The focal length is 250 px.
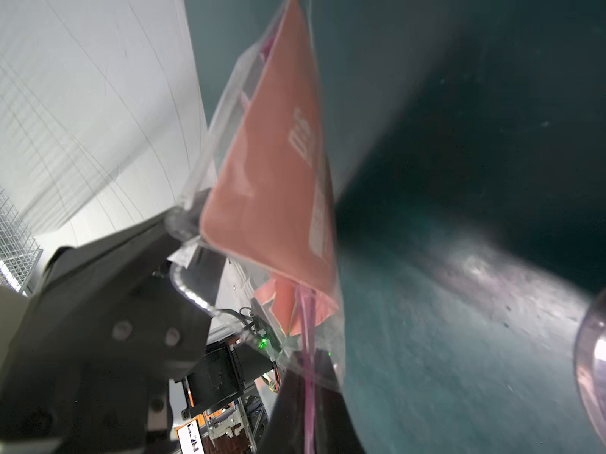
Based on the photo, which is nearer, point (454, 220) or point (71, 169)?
point (454, 220)

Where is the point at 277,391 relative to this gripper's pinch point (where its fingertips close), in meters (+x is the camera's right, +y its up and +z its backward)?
(-0.053, -0.238, -0.386)

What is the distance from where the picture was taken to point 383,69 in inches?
4.60

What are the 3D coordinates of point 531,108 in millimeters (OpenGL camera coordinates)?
(68, 33, -76)

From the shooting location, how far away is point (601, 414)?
0.080 meters

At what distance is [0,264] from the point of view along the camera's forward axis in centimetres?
44.9

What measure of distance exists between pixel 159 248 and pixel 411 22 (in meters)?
0.129

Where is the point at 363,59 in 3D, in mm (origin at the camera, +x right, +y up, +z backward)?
(30, 77, -125)

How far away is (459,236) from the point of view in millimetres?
105

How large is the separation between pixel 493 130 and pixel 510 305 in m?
0.059

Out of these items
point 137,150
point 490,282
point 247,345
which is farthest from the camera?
point 137,150

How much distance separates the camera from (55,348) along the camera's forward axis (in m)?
0.083

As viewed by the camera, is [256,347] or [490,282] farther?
[256,347]

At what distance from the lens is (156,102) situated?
1.498 ft

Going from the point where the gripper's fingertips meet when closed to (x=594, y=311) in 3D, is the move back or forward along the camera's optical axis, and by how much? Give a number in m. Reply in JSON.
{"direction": "back", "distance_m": 0.020}

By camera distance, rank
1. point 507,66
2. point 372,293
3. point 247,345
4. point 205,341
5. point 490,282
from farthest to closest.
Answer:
point 247,345, point 372,293, point 205,341, point 490,282, point 507,66

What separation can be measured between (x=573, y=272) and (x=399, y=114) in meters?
0.081

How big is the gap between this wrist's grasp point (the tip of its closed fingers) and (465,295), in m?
0.070

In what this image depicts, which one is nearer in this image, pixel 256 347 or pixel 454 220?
pixel 454 220

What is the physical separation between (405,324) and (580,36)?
0.126m

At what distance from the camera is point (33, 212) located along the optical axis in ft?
1.466

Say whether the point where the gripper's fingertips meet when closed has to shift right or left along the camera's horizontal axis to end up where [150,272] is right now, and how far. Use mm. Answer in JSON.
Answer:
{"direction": "left", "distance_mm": 63}

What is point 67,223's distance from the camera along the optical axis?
0.479m

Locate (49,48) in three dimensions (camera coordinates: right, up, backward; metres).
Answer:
(-0.377, 0.247, -0.370)

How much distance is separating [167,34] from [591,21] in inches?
21.06

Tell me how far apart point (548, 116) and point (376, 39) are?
7.6 cm

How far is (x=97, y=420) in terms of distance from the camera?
91 mm
